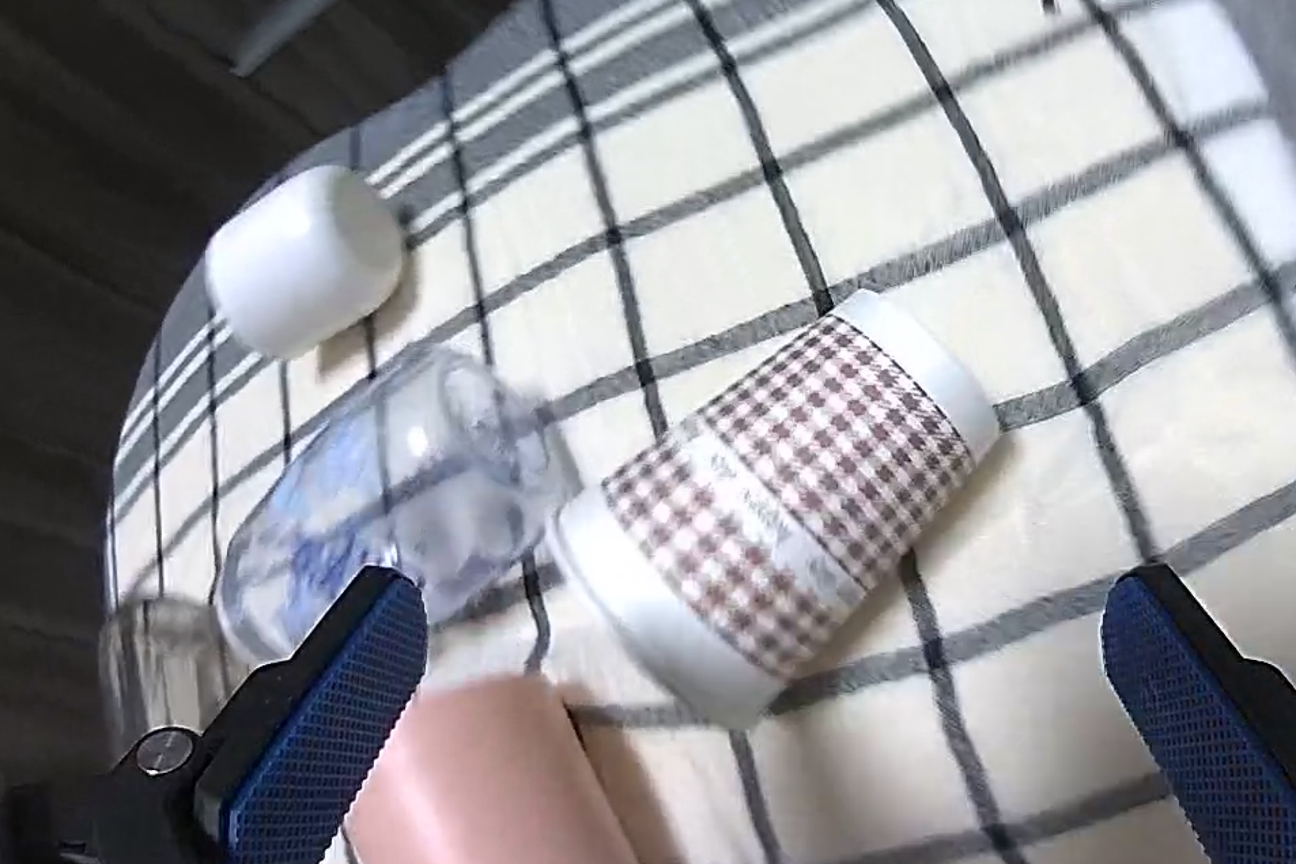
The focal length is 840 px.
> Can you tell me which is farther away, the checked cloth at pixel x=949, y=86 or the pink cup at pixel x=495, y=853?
The checked cloth is more distant.
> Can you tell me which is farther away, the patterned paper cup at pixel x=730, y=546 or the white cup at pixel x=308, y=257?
The white cup is more distant.
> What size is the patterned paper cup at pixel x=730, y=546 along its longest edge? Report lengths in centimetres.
I'd guess 9.4 centimetres.
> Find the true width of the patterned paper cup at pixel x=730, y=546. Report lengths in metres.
Roughly 0.056 metres.
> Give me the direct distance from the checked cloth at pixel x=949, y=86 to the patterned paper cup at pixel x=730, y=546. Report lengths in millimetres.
Roughly 172 millimetres in a straight line.
